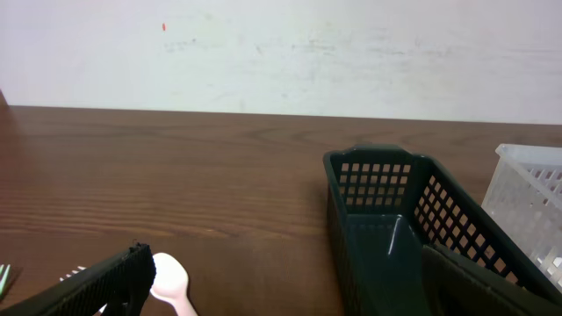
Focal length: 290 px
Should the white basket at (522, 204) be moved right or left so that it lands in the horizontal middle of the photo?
Left.
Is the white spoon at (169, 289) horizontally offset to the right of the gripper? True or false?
False.
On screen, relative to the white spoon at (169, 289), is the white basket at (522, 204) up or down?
Up.
